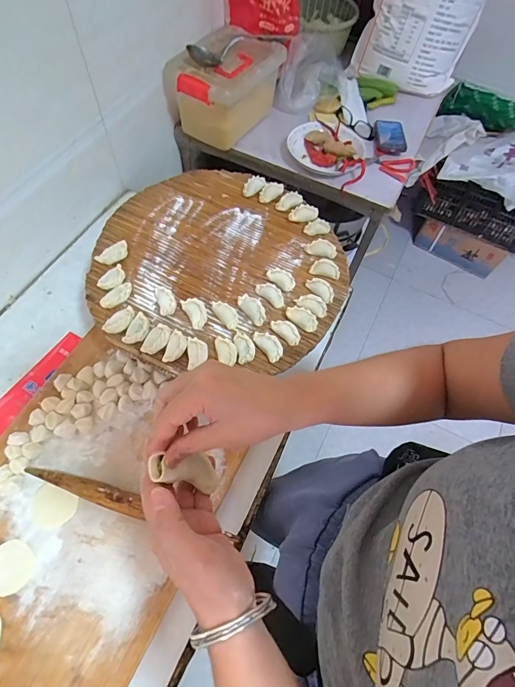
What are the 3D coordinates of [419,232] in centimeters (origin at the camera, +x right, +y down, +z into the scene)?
(79.6, -54.5, 182.1)

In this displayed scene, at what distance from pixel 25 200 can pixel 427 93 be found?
1.155m

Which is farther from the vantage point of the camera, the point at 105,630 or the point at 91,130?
the point at 91,130

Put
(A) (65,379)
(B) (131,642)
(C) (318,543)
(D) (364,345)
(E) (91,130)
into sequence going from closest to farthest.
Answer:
(C) (318,543) → (B) (131,642) → (A) (65,379) → (E) (91,130) → (D) (364,345)

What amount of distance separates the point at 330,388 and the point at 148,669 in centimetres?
50.0

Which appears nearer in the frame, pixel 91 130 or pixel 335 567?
pixel 335 567

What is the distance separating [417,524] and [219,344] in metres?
0.388

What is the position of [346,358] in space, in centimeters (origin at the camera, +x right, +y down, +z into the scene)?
(36.6, 6.2, 151.9)

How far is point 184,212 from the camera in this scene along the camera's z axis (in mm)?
745

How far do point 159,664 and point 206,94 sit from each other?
1058mm

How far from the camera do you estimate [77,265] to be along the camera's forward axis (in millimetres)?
822

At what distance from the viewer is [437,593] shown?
8.99 inches

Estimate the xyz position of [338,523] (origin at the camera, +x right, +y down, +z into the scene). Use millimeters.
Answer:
(90, 200, 412)

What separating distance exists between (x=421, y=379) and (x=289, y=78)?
1017 mm

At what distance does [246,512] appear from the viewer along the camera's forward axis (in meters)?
0.610

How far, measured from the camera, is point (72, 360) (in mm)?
677

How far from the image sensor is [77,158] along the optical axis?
76.7 centimetres

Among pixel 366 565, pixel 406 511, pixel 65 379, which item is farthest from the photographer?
pixel 65 379

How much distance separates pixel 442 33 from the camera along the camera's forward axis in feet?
3.288

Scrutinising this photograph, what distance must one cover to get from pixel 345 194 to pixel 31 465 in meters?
0.870

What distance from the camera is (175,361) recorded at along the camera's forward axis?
58.5 centimetres

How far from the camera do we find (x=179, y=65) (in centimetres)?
87.3

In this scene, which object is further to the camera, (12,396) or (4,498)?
(12,396)
